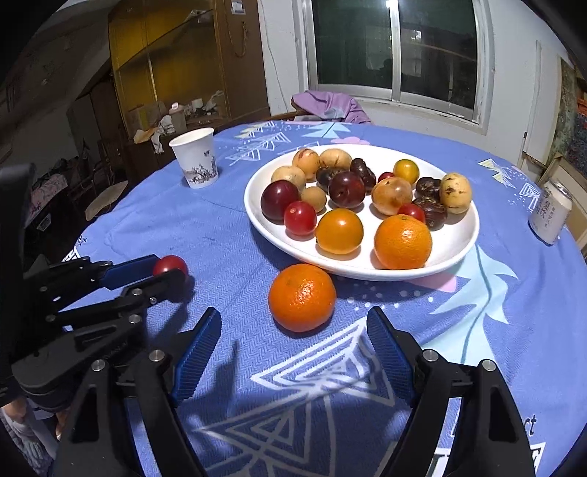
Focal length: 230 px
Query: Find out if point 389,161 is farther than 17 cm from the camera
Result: Yes.
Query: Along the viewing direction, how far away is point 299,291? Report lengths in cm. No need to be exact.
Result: 13 cm.
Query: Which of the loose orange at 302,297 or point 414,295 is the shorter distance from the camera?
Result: The loose orange at 302,297.
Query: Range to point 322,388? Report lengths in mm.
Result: 108 mm.
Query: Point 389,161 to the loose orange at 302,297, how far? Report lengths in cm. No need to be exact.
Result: 26 cm.
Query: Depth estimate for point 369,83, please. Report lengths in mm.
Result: 1063 mm.
